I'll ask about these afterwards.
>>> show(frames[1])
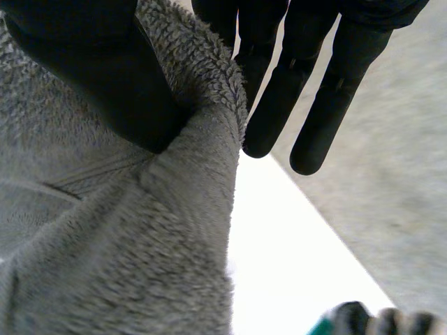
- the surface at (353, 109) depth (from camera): 21.6 in.
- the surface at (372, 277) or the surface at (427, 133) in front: The surface at (427, 133).
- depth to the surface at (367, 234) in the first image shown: 22.1 in.
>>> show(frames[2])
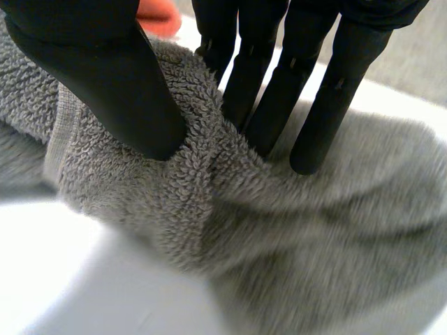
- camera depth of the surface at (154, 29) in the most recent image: 16.0 in.
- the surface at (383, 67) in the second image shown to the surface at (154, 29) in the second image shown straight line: 18.1 in.
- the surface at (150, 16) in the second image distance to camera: 15.5 in.
